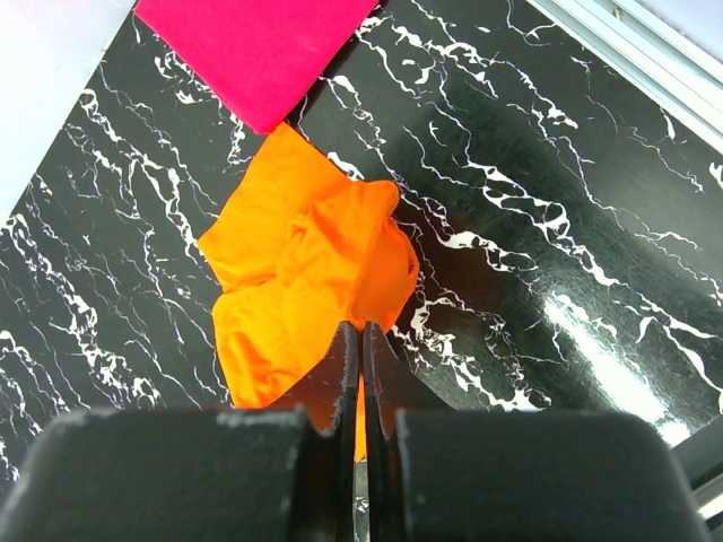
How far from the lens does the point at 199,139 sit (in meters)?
0.487

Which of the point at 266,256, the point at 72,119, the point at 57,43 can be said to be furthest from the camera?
the point at 72,119

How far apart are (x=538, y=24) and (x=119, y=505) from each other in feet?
1.407

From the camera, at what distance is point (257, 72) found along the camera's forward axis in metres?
0.438

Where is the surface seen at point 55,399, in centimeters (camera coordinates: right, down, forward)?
(-41.8, 16.6, 58.9)

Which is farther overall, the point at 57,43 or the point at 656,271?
the point at 57,43

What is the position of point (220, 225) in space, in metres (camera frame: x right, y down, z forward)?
(-0.157, -0.055, 0.479)

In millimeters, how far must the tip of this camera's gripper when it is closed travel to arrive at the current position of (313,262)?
229

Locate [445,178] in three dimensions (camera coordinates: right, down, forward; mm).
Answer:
(71, -86, 393)

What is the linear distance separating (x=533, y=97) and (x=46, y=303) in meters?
0.637

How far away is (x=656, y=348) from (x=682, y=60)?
0.716 feet

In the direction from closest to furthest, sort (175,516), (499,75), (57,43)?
1. (175,516)
2. (499,75)
3. (57,43)

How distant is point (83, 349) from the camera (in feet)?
1.859

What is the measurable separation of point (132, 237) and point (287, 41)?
291 mm

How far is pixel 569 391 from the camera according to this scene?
1.196ft

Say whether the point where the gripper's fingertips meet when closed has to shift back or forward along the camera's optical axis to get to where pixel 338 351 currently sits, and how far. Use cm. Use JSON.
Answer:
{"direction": "back", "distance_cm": 3.5}

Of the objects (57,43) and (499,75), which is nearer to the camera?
(499,75)

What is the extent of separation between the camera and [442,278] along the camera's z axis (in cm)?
39.8

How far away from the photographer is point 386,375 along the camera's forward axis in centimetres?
9.8

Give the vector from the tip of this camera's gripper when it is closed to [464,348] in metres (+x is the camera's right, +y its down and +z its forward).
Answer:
(0.090, 0.045, 0.245)

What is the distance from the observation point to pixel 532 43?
362 millimetres

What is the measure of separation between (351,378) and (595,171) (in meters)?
0.331

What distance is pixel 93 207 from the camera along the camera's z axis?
54.9 cm

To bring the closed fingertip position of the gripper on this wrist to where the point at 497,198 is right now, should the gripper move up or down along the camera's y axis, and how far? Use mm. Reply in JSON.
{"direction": "up", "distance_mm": 86}

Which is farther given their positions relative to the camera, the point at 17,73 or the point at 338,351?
the point at 17,73

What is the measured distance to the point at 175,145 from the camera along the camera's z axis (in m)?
0.499

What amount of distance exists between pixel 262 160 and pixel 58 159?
31.4cm
